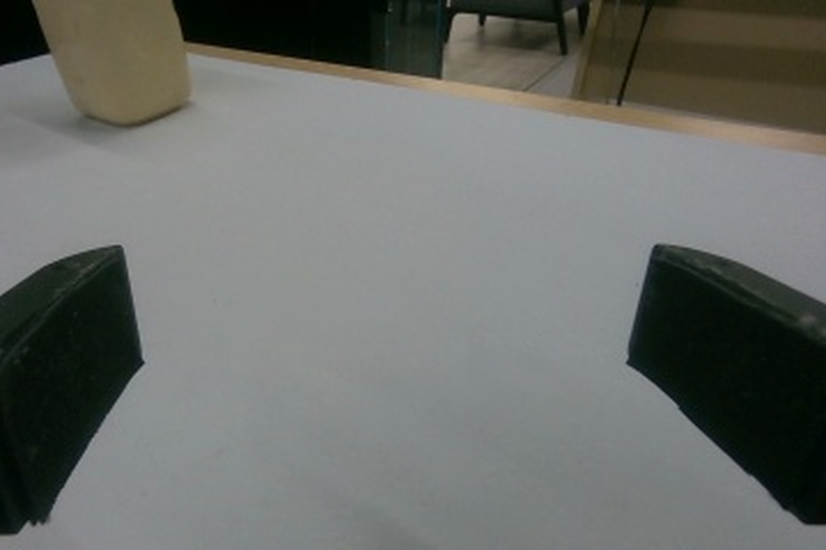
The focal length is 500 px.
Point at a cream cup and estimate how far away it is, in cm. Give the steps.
Position in the image: (113, 58)
Edge pixels: (56, 63), (186, 63)
Span in the image = 186 − 56 = 130 px
Physical span ≈ 10.0 cm
Distance from the camera = focal length × physical span / span in the image = 500 × 10.0 / 130 = 38.5 cm
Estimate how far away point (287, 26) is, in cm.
145.1
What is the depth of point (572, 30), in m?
3.349
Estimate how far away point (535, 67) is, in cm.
285.6
